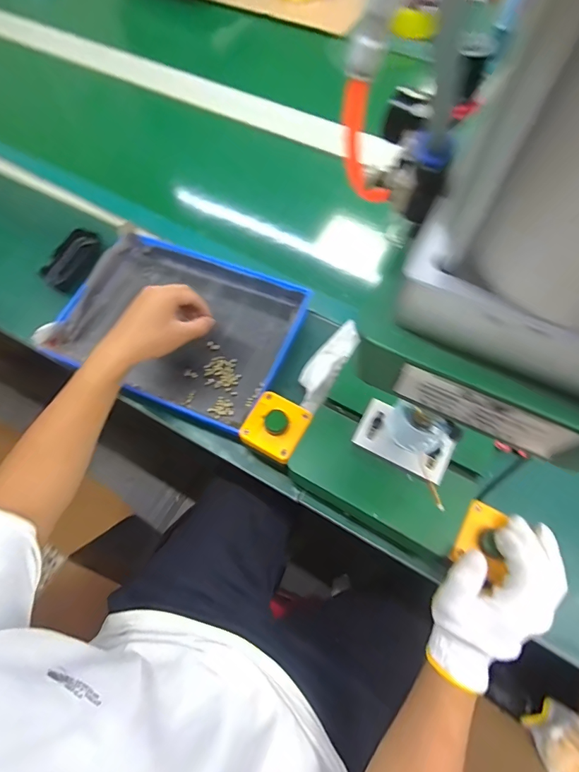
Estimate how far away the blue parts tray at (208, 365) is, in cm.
58.7
